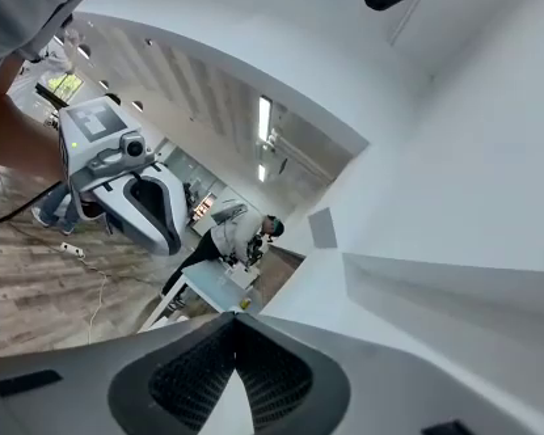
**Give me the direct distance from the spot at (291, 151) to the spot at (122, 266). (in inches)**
113.0 inches

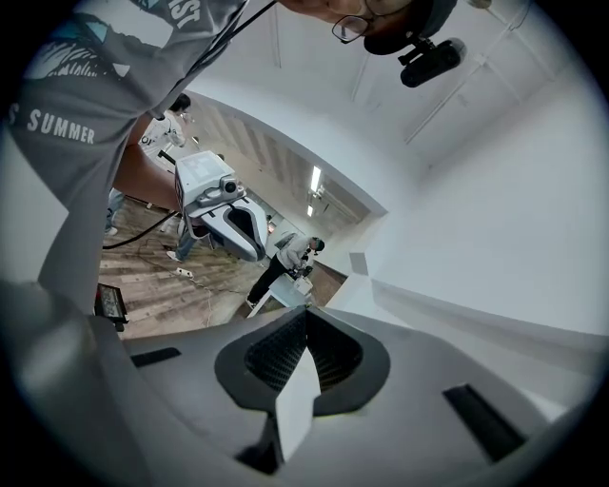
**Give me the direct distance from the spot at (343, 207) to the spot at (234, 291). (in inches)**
111.2 inches

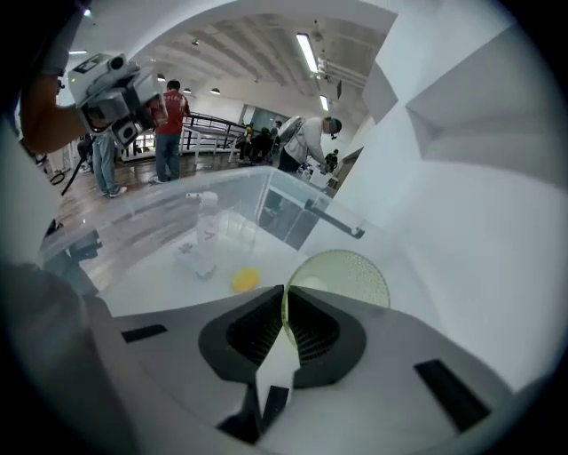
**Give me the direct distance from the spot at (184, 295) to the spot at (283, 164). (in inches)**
69.7 inches

